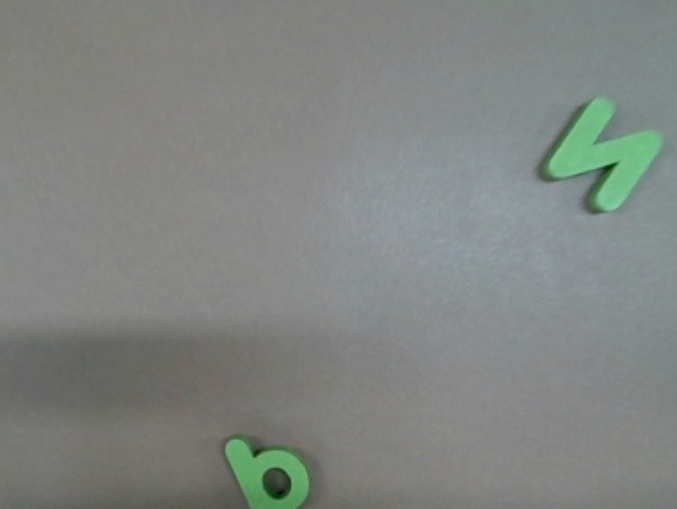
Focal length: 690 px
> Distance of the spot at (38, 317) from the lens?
approx. 9.7 in
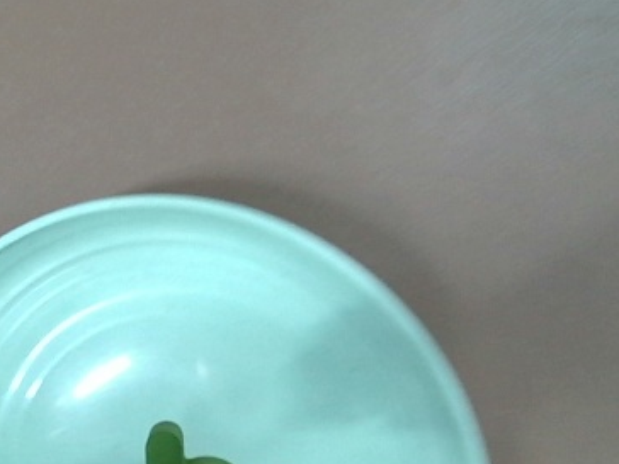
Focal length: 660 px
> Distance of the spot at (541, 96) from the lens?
approx. 8.2 in
